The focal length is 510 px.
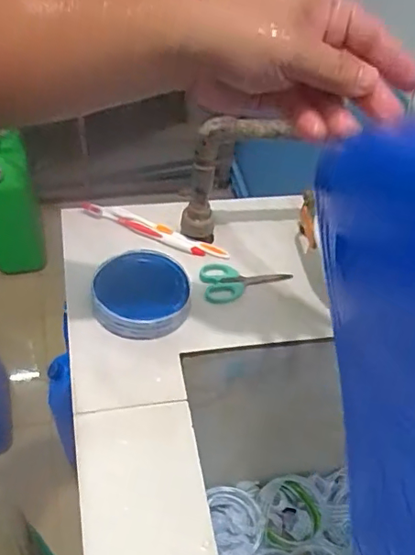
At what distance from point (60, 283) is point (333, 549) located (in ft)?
4.150

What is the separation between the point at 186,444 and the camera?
1.758ft

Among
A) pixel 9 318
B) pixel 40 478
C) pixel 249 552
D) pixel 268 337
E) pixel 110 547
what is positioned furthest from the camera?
pixel 9 318

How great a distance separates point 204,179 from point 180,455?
0.341 m

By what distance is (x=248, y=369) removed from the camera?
654mm

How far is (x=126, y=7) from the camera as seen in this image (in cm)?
38.5

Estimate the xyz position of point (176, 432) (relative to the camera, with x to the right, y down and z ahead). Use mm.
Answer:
(-34, 171, 544)

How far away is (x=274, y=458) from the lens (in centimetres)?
86.2

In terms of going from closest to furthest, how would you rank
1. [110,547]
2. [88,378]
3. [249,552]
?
[110,547] < [88,378] < [249,552]

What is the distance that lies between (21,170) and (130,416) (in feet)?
4.478

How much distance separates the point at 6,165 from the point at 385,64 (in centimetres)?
143.7

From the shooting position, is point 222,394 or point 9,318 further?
point 9,318

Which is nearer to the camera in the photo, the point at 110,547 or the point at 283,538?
the point at 110,547

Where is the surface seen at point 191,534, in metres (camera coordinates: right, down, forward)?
(-0.015, 0.249, 0.460)

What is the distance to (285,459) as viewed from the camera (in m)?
0.861

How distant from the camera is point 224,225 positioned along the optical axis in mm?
775

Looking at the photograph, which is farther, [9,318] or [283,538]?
[9,318]

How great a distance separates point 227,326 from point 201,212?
0.159 m

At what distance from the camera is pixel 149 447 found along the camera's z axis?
0.526 m

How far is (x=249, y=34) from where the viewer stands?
36.7cm

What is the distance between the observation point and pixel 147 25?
1.265 feet

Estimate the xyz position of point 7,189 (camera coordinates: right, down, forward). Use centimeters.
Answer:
(-58.7, -24.4, 156.7)

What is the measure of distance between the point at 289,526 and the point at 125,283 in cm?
55.7
